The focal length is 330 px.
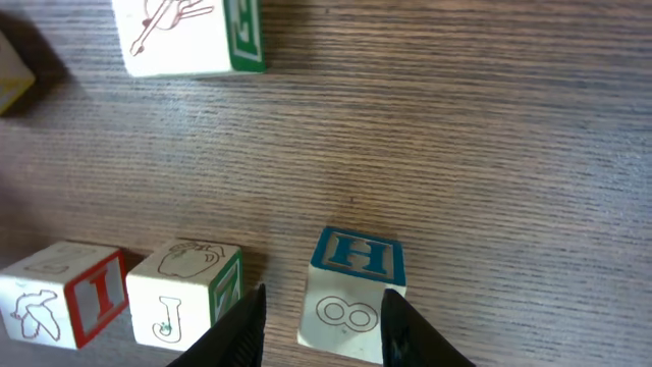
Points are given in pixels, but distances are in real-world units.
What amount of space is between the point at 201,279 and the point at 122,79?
0.08 meters

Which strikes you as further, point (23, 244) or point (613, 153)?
point (23, 244)

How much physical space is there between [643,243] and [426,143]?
8.1 cm

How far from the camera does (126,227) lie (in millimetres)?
141

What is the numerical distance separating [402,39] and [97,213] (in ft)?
0.46

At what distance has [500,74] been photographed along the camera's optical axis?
103 mm

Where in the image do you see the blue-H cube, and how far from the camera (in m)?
(350,296), 0.098 m

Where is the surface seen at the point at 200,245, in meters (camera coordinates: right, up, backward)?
(-0.049, -0.025, -0.132)

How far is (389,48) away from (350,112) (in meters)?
0.02

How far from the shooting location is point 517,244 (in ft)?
0.39

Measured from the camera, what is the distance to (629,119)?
10.1 centimetres

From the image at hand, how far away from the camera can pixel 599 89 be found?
100 millimetres

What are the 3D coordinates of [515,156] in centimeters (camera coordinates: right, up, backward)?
(6.4, 0.9, -10.9)

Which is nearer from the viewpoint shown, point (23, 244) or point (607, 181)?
point (607, 181)

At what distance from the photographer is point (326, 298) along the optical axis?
100 millimetres

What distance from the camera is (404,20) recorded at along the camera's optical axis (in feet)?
0.34

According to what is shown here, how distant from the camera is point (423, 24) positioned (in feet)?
0.33
